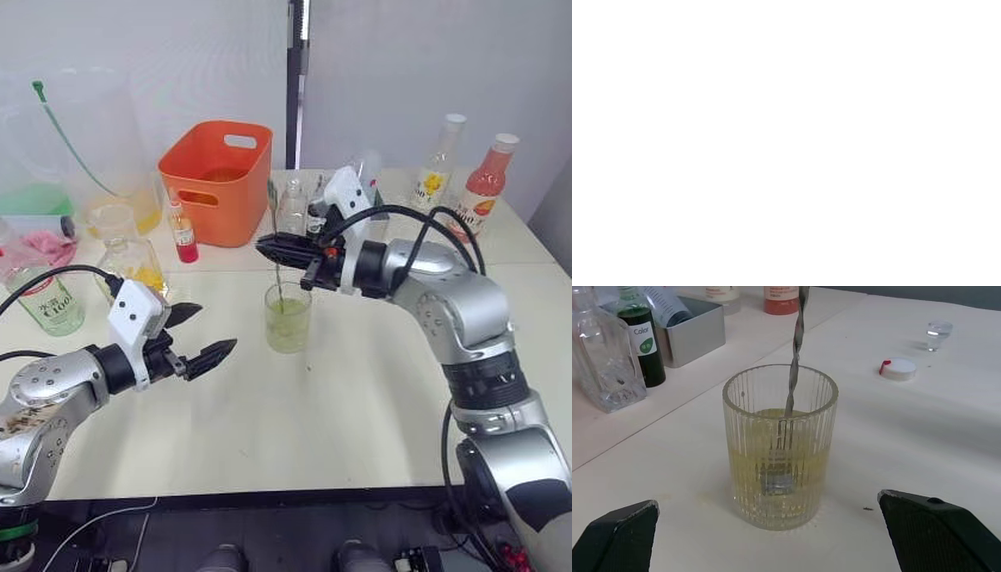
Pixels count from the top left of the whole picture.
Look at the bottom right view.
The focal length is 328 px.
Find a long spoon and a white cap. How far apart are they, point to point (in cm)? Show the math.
Long spoon: pixel (793, 369), depth ≈ 22.3 cm
White cap: pixel (899, 369), depth ≈ 37.5 cm
Gap in the image plane ≈ 15.8 cm
Depth gap = 37.5 - 22.3 = 15.2 cm
Total distance = √(gap in the image plane² + depth gap²) = √(15.8² + 15.2²) = 21.9 cm
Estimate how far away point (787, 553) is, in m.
0.220
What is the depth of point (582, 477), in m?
0.294
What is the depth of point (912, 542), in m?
0.084
